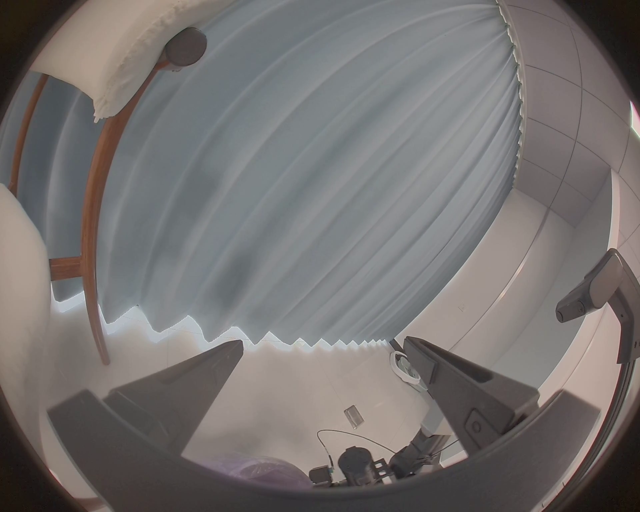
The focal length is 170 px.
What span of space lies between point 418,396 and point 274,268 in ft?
6.080

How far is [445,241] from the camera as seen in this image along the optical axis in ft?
3.147

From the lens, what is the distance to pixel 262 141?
27.9 cm

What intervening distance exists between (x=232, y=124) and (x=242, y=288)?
0.392 metres

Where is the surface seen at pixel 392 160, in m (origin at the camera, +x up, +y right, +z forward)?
(0.318, 0.237, 0.498)

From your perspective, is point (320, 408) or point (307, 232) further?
point (320, 408)

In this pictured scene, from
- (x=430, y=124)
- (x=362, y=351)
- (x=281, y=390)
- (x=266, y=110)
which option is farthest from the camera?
(x=362, y=351)

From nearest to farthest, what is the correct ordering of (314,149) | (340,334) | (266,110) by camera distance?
(266,110)
(314,149)
(340,334)

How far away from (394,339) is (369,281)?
1545 mm

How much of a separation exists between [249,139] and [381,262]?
0.680m

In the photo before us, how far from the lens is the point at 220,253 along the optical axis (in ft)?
1.423

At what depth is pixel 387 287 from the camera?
923mm

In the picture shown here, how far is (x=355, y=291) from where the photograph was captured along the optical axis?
31.78 inches

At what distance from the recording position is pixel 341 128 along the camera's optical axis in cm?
37.0

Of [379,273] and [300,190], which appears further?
[379,273]

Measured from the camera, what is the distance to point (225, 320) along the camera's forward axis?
0.498 meters

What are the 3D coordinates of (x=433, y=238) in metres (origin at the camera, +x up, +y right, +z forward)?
(0.104, 0.623, 0.849)

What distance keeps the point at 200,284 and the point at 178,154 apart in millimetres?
361

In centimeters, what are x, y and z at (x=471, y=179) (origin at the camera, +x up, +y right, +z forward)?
(42.7, 83.0, 70.8)

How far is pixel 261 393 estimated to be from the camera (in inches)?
21.10

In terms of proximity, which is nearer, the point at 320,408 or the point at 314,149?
the point at 314,149

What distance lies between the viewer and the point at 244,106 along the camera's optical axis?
0.817 feet

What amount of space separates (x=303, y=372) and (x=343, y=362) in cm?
39.4
